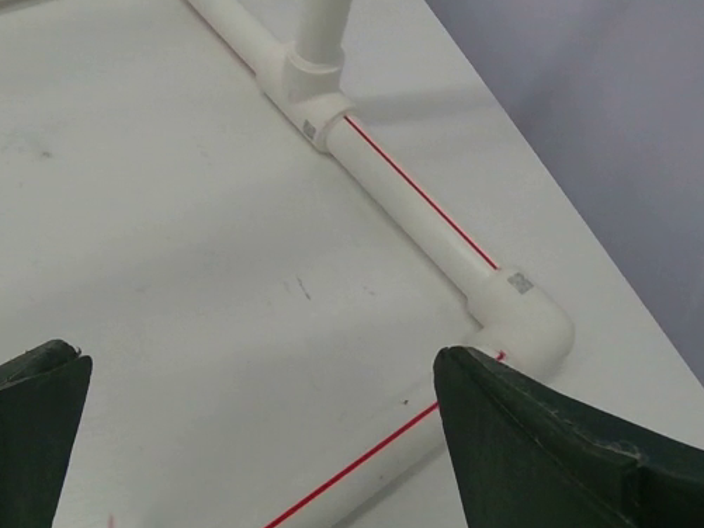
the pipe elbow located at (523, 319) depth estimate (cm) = 29.1
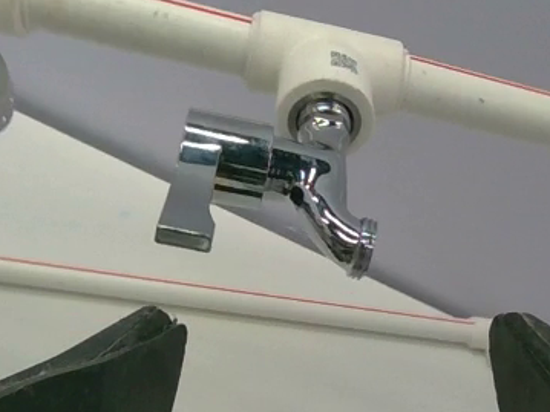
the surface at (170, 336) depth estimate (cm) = 14.3
